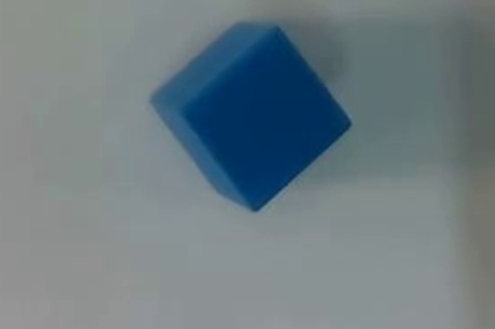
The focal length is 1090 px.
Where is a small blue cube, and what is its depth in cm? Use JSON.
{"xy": [249, 117], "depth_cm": 24.4}
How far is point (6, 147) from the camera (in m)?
0.251
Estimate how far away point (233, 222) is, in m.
0.269
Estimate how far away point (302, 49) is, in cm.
27.2
